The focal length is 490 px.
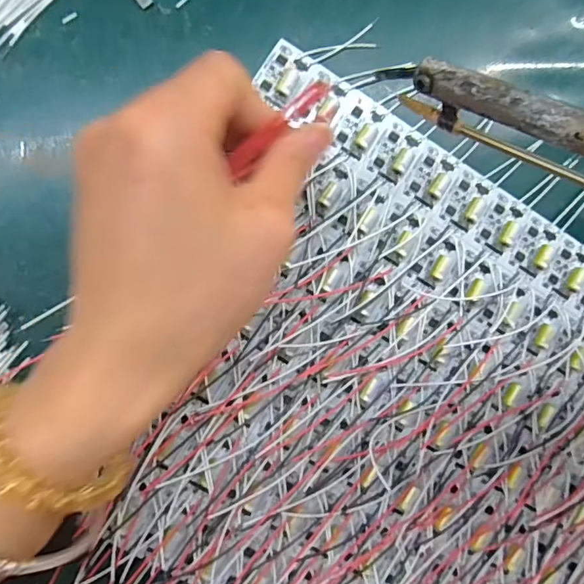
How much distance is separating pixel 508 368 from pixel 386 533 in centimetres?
10.3

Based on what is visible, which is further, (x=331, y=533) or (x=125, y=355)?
(x=331, y=533)

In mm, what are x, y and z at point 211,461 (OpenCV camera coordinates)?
(-36, 78, 234)

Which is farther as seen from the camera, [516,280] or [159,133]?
[516,280]

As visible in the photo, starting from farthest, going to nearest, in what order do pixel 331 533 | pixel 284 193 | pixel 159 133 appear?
pixel 331 533, pixel 284 193, pixel 159 133

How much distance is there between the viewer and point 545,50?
25.5 centimetres

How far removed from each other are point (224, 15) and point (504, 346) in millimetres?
220

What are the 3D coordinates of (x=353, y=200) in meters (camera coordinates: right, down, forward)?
(0.031, -0.046, 0.238)

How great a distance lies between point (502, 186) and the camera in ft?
0.823

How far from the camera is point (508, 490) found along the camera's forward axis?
24.7cm

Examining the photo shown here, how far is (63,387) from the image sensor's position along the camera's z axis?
0.149 m

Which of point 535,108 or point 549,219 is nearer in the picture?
point 535,108

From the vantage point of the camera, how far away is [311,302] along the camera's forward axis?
24.1cm

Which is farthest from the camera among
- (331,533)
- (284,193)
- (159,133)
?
(331,533)

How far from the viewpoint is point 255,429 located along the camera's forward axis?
9.44 inches

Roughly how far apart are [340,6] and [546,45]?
4.61 inches

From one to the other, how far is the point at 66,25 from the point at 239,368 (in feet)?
0.593

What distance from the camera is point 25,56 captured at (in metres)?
0.230

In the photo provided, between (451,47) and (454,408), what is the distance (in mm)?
191

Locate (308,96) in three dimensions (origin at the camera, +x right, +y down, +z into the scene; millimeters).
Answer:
(9, -98, 240)

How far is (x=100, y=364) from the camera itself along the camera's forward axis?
14.6cm

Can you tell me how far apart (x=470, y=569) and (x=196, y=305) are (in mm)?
210

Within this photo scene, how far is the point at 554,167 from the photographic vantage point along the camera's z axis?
0.167 meters
